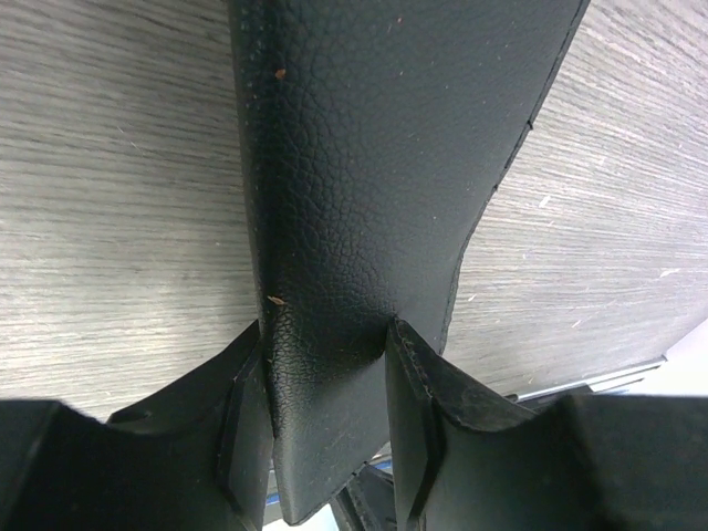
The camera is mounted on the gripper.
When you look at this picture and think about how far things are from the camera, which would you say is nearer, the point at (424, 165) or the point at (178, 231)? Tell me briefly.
The point at (424, 165) is nearer the lens.
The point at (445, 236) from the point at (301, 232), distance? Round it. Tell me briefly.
The distance is about 6 cm.
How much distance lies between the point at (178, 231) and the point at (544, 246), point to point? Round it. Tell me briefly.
It comes to 18 cm.
